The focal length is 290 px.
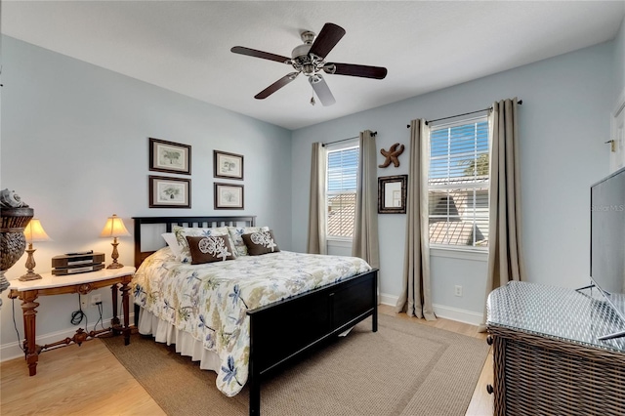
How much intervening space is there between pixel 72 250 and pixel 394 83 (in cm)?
377

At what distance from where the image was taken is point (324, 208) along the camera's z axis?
4.61m

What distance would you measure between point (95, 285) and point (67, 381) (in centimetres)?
71

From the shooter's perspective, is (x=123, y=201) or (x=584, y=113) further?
(x=123, y=201)

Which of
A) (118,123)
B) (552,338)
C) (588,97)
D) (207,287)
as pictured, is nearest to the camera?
(552,338)

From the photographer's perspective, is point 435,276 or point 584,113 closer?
point 584,113

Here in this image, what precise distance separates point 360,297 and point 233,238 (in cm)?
162

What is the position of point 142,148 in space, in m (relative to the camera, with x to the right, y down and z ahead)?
(-1.94, -0.67, 3.30)

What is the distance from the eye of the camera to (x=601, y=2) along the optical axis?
2.04m

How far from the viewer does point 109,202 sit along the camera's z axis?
3049 millimetres

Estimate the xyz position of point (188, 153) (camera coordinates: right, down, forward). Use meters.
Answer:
(-1.58, -0.69, 3.70)

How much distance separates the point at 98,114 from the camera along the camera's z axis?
298 cm

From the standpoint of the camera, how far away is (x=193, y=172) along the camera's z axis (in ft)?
12.4

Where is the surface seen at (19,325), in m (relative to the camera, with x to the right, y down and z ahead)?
(-2.57, 1.03, 2.54)

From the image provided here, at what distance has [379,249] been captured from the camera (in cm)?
400

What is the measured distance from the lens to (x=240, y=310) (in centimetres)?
189

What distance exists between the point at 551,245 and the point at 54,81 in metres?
4.98

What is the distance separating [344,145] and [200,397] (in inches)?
140

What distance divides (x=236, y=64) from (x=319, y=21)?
1037 millimetres

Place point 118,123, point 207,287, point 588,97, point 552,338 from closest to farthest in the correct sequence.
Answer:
point 552,338 < point 207,287 < point 588,97 < point 118,123

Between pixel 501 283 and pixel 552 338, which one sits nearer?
pixel 552 338

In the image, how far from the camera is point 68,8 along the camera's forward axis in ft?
6.98

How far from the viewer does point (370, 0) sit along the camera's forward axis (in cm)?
204
